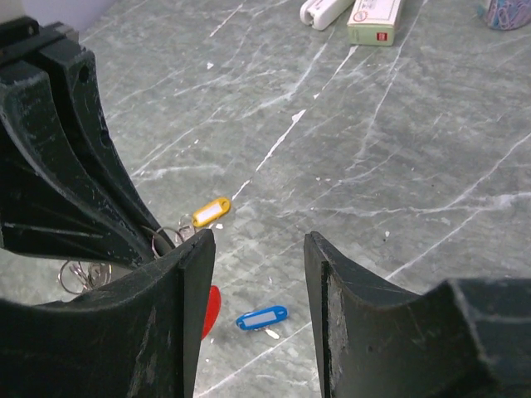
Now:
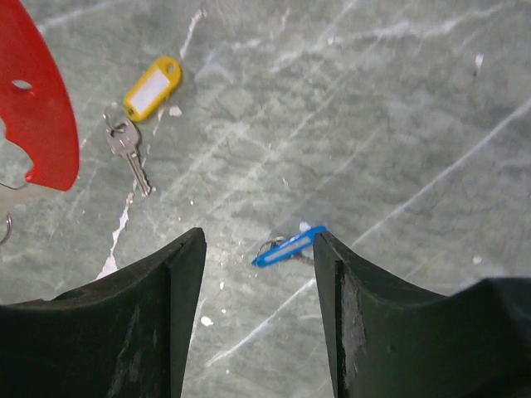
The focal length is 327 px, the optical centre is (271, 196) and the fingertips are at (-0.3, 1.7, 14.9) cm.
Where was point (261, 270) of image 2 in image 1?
[240, 333]
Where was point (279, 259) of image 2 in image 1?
[254, 327]
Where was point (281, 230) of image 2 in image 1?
[260, 309]
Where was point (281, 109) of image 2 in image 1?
[278, 238]
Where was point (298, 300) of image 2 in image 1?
[259, 361]
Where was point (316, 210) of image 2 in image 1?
[284, 300]
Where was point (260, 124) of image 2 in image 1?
[264, 243]
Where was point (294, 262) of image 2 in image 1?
[263, 333]
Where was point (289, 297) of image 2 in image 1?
[254, 358]
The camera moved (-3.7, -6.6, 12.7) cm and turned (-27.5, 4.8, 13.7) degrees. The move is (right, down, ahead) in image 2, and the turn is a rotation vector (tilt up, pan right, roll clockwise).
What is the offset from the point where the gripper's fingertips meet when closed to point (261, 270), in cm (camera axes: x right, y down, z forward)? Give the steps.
Same point in image 1: (240, 333)
Lens distortion: small
With the camera's turn undone = (240, 333) rotated by (27.5, -4.8, -13.7) degrees = (228, 177)
Parallax in y = 177 - 270 = -93 px
Pixels from centre = 177 - 196 = -19 px
Depth = (focal length * move down - pixels from centre * move ahead) / parallax = (327 * (-6.6) - (-19) * 12.7) / (-93) = (-2158.2 - (-241.3)) / (-93) = -1916.9 / (-93) = 20.6 cm
Right of the camera = (x - centre x) * depth / focal length = (261 - 271) * 20.6 / 327 = -0.6 cm
Down from the camera = (y - centre y) * depth / focal length = (270 - 196) * 20.6 / 327 = 4.7 cm
Offset = (right, down, depth) - fingertips = (-0.6, 4.7, 20.6) - (-0.3, 1.7, 14.9) = (-0.3, 3.0, 5.7) cm
Between the fingers? no
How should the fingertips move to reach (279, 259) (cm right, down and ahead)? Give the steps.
Same point in image 1: (254, 327)
Lens distortion: small
With the camera's turn undone = (254, 327) rotated by (27.5, -4.8, -13.7) degrees = (240, 169)
Parallax in y = 169 - 259 = -90 px
Pixels from centre = 169 - 196 = -27 px
Depth = (focal length * move down - pixels from centre * move ahead) / parallax = (327 * (-6.6) - (-27) * 12.7) / (-90) = (-2158.2 - (-342.9)) / (-90) = -1815.3 / (-90) = 20.2 cm
Right of the camera = (x - centre x) * depth / focal length = (279 - 271) * 20.2 / 327 = 0.5 cm
Down from the camera = (y - centre y) * depth / focal length = (259 - 196) * 20.2 / 327 = 3.9 cm
Offset = (right, down, depth) - fingertips = (0.5, 3.9, 20.2) - (-0.3, 1.7, 14.9) = (0.8, 2.2, 5.3) cm
Between the fingers? no
